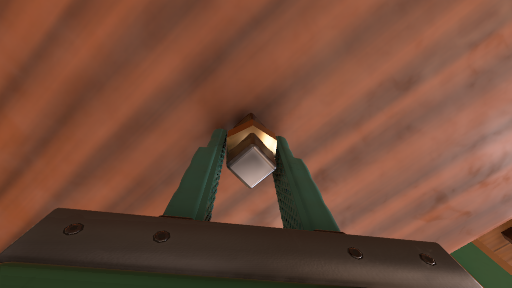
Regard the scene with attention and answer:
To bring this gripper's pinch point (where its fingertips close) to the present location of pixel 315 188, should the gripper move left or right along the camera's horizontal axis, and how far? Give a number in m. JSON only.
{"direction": "right", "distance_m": 0.039}

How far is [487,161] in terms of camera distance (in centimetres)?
24.0

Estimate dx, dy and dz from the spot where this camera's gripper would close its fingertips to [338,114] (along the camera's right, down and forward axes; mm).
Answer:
(82, -28, 8)

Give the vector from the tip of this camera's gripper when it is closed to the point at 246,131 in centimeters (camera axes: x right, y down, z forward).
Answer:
(0.0, -0.9, -4.9)

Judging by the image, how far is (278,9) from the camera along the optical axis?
7.21 inches

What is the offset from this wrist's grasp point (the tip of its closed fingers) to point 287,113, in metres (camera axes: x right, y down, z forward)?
(0.035, -0.029, 0.006)

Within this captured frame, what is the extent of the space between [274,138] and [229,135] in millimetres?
32

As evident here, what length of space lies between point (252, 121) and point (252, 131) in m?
0.013

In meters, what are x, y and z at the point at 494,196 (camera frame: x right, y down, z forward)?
(0.260, 0.057, 0.256)

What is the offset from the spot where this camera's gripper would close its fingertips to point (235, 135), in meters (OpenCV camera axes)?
(-0.008, -0.007, -0.048)

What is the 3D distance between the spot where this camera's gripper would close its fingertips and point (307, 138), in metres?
0.058

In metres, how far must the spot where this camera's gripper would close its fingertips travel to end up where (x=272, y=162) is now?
0.067

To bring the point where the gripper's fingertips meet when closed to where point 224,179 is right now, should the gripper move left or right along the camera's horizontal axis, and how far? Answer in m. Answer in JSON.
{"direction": "left", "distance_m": 0.025}

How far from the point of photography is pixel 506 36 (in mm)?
196

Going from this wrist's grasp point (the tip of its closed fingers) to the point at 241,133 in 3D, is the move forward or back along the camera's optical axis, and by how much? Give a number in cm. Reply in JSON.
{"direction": "back", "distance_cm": 4.9}

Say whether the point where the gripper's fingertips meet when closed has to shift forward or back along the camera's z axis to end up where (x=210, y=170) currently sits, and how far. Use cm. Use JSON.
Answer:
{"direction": "back", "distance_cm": 7.7}

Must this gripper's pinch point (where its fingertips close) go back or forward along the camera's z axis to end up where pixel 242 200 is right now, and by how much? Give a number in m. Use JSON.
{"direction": "forward", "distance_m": 0.038}

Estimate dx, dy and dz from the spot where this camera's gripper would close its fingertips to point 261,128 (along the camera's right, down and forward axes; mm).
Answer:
(10, -12, -42)

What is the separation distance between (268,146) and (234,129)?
0.029 meters

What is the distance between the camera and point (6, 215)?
24.3cm
